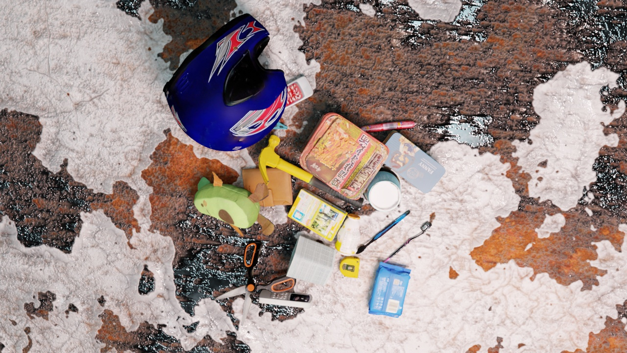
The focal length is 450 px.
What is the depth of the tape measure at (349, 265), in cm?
124.8
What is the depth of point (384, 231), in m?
1.225
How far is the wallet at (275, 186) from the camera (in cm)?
122.0
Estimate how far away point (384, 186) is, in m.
1.096
